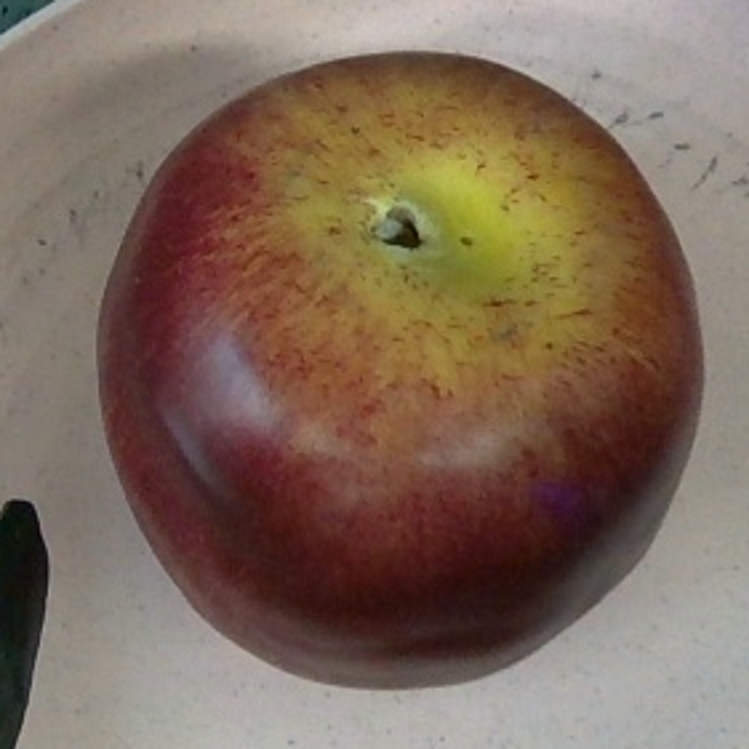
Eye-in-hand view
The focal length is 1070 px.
In reality, the apple at (403, 342) is seven centimetres wide.
